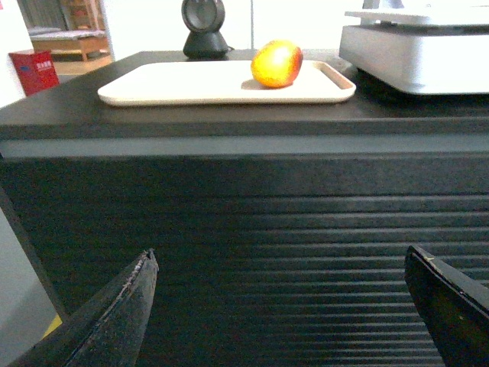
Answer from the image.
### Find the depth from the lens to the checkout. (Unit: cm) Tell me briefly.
Looks like 35.5 centimetres.

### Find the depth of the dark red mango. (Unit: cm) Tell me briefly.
Looks like 38.1 centimetres.

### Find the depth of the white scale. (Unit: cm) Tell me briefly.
Looks like 30.0 centimetres.

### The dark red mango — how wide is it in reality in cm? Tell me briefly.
I'd put it at 6.2 centimetres.

